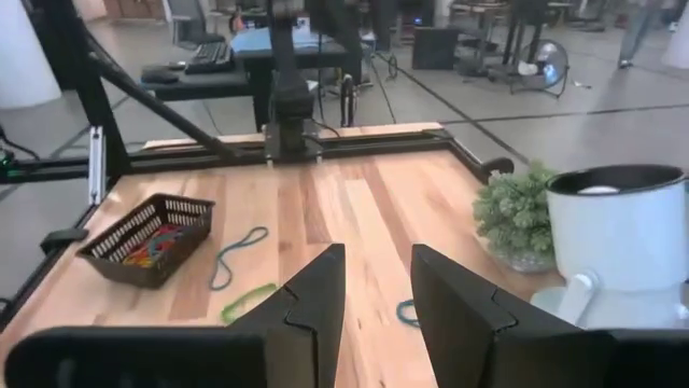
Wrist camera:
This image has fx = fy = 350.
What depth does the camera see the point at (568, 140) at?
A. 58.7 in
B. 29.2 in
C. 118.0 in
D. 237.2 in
C.
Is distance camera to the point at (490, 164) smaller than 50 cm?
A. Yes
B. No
B.
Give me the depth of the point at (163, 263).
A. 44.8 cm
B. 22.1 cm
A.
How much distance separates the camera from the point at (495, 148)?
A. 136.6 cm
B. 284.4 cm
B.
